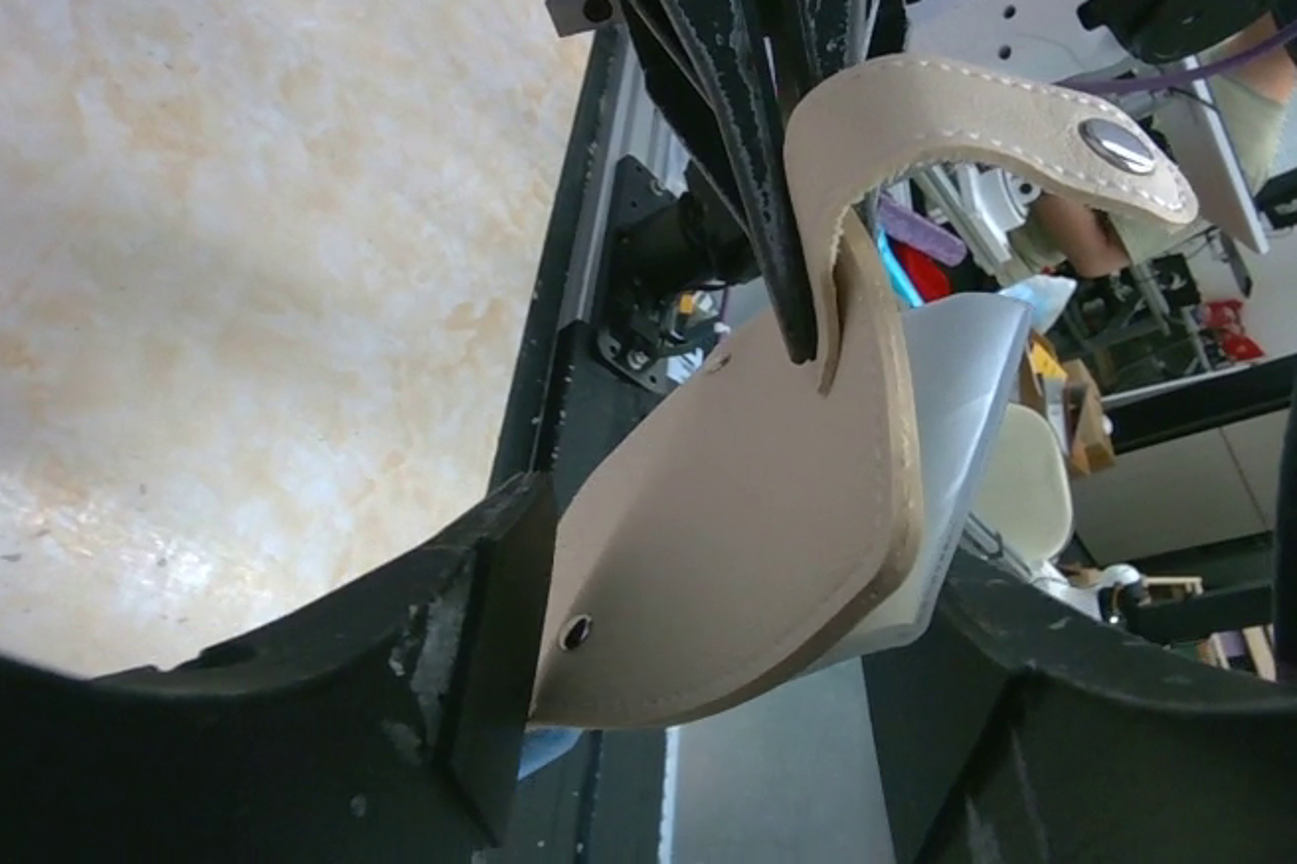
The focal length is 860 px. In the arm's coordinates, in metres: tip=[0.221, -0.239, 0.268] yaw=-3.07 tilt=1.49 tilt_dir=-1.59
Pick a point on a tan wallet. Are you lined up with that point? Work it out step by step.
Tan wallet: pixel (671, 627)
Spot straight below the gripper: (131, 716)
Error right in the picture ≈ -0.016 m (as if seen from straight overhead; perspective puts the point's pixel right of the landing spot)
Error up in the picture ≈ -0.029 m (as if seen from straight overhead; perspective puts the point's pixel above the landing spot)
Picture right, in the arm's axes = (cos(yaw), sin(yaw)) = (cos(-3.07), sin(-3.07)) = (-0.997, -0.072)
Picture up, in the arm's axes = (-sin(yaw), cos(yaw)) = (0.072, -0.997)
Move = error right * picture right + error up * picture up = -0.016 * (-0.997, -0.072) + (-0.029) * (0.072, -0.997) = (0.014, 0.030) m
Goal = tip + move = (0.221, -0.239) + (0.014, 0.030) = (0.235, -0.209) m
Length of the move = sqrt(0.014^2 + 0.030^2) = 0.033 m
Lined up (within 0.02 m)? 0.033 >= 0.02, so no
